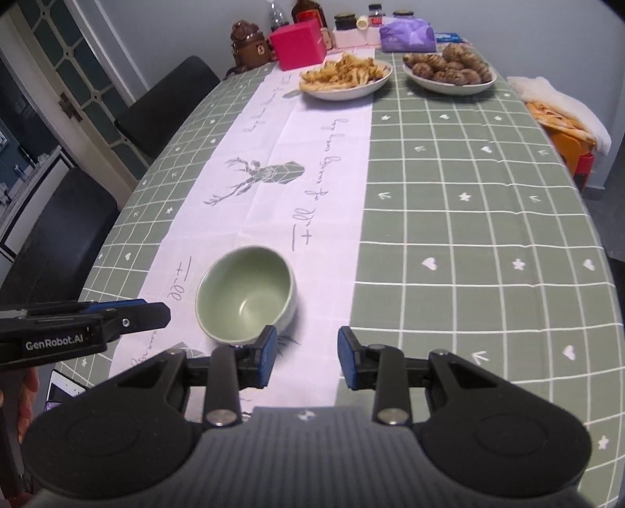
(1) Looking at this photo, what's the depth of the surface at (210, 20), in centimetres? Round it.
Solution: approximately 74 centimetres
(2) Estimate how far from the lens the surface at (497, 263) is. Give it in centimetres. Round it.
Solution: approximately 26 centimetres
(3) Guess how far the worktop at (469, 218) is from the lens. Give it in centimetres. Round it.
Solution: approximately 29 centimetres
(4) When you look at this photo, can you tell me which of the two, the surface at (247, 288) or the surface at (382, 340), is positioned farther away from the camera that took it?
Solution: the surface at (247, 288)
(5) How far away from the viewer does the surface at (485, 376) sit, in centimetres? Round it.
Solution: approximately 7 centimetres
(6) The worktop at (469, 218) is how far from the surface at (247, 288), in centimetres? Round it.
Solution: approximately 26 centimetres
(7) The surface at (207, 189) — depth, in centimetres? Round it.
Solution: approximately 46 centimetres
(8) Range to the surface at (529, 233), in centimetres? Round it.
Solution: approximately 26 centimetres
